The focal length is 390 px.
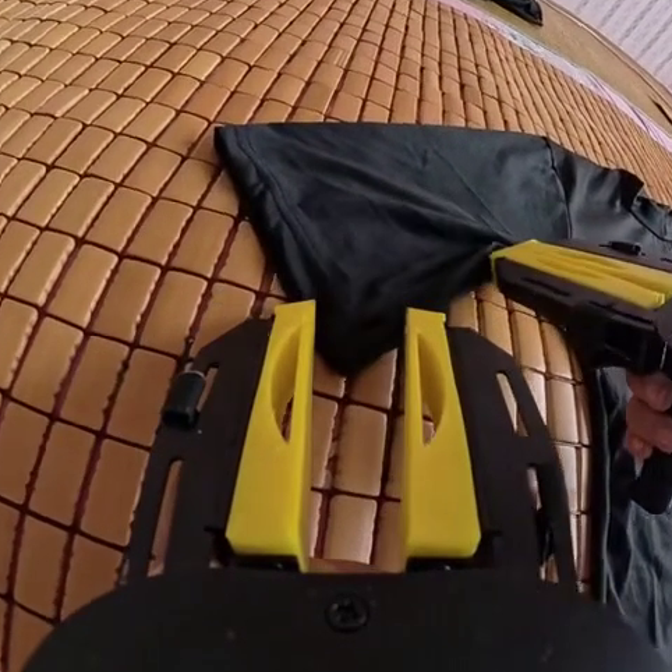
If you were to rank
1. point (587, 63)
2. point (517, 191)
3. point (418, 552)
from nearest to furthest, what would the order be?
point (418, 552) → point (517, 191) → point (587, 63)

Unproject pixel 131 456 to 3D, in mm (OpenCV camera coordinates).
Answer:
(-88, 53, 155)

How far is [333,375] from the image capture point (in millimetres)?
195

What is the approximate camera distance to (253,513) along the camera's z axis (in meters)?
0.068

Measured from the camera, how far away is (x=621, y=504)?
211mm

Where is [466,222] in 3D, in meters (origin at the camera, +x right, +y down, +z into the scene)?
(0.091, -0.079, 0.257)

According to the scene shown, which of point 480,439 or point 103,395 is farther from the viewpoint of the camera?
point 103,395

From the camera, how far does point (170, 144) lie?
0.224m

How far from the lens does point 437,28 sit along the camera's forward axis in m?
0.454

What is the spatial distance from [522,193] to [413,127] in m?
0.116

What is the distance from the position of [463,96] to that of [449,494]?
0.440 metres

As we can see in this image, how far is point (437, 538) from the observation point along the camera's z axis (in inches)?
2.48

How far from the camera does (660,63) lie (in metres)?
1.190

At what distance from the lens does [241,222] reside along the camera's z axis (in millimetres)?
215

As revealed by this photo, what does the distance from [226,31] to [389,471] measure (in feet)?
1.288

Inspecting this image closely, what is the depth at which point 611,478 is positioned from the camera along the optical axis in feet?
0.725

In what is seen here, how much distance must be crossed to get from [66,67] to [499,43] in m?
0.647

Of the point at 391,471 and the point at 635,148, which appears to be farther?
the point at 635,148

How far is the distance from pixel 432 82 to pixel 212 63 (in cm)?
23.3

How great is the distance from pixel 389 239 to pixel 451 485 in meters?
0.189

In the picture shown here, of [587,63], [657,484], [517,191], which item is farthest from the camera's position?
[587,63]

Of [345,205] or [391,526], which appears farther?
[345,205]

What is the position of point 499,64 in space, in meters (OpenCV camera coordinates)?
(0.239, -0.400, 0.463)
